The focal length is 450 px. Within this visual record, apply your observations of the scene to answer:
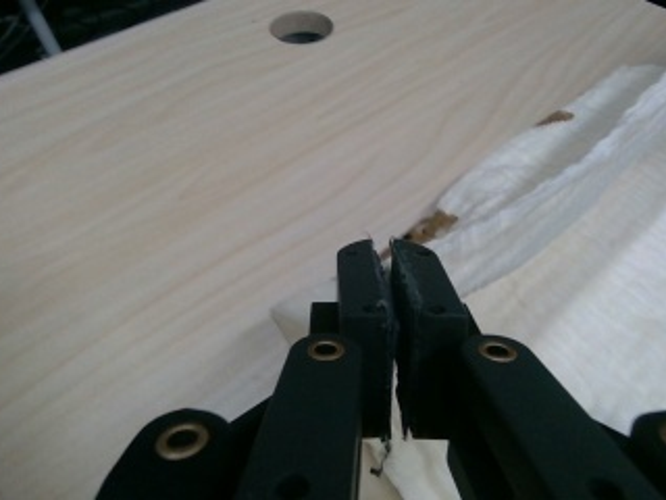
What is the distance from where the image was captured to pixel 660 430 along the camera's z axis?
56mm

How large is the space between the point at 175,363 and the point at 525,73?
0.959 feet

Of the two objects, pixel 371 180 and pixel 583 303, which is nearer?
pixel 583 303

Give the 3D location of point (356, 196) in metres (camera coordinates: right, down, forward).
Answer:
(0.013, -0.029, 0.250)

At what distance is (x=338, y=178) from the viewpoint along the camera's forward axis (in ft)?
0.847

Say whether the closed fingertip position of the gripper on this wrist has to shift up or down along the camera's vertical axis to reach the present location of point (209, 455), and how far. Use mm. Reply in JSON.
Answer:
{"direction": "down", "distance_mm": 17}

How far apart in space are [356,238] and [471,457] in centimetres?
16.8

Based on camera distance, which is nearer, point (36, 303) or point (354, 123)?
point (36, 303)

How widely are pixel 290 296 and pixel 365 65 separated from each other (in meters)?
0.194

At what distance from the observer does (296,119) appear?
0.946ft

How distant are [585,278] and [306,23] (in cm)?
28.8

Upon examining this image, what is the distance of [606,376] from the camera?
189 millimetres

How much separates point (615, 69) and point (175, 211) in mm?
314

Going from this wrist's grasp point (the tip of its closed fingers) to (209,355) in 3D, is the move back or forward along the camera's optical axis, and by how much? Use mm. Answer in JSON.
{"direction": "forward", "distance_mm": 85}

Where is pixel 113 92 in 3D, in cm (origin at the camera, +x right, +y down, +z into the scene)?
(-14.8, -10.6, 30.6)

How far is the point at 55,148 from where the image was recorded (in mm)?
275

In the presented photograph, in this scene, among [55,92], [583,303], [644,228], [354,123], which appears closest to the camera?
[583,303]

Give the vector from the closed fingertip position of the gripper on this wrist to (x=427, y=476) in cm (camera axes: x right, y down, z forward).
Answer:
(2.3, 7.7, 5.5)

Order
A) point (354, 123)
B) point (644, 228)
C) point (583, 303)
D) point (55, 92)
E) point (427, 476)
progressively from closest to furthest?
1. point (427, 476)
2. point (583, 303)
3. point (644, 228)
4. point (354, 123)
5. point (55, 92)

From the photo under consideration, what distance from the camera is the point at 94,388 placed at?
0.191m

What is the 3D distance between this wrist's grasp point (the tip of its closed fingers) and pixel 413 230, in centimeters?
12.7

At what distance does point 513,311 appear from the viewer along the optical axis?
0.207 m

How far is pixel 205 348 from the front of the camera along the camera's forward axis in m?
0.200

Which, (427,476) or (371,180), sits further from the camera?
(371,180)

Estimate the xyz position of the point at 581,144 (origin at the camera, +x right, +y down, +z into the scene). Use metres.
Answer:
(0.149, -0.063, 0.265)

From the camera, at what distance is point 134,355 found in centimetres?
19.9

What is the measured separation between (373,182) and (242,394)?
0.134m
